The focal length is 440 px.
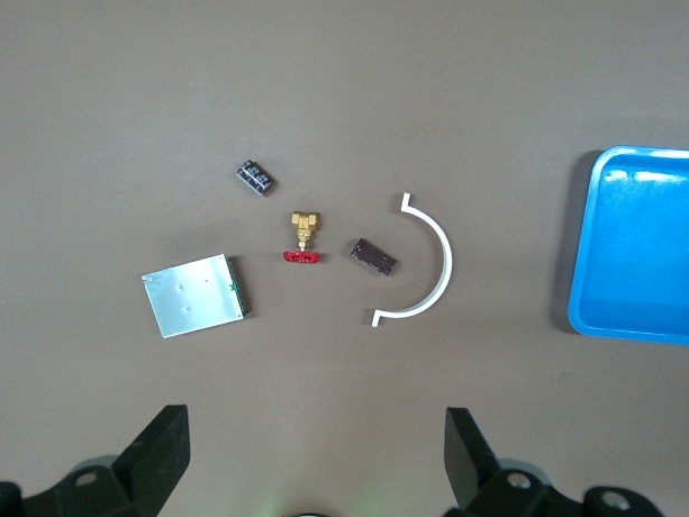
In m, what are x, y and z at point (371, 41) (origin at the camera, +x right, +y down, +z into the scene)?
(0.037, -0.300, 0.603)

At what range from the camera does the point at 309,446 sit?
695 millimetres

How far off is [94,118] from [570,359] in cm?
79.3

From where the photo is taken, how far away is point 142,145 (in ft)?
2.105

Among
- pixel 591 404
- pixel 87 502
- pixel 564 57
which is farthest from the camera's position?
pixel 591 404

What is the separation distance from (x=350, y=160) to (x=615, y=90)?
37.4cm

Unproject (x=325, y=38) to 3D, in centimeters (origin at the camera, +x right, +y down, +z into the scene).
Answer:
(-2.7, -30.4, 60.6)

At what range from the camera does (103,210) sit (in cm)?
65.9

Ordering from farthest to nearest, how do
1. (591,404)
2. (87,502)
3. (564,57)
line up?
(591,404) > (564,57) > (87,502)

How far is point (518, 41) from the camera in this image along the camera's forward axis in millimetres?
592

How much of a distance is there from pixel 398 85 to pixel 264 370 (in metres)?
0.467

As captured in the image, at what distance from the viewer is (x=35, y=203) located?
2.176 feet

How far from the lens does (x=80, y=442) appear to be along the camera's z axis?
717 mm

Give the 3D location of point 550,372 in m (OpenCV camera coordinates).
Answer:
(0.312, 0.174, 0.655)

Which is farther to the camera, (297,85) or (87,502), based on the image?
(297,85)

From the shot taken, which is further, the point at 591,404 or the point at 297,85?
the point at 591,404

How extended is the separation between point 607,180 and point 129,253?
708mm

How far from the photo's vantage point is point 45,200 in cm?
66.1

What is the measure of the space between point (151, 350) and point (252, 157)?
34.3 cm

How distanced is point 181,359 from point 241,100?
0.406 metres

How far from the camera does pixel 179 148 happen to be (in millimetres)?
640

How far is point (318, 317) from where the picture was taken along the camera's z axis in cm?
66.4

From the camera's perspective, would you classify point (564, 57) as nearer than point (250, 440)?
Yes
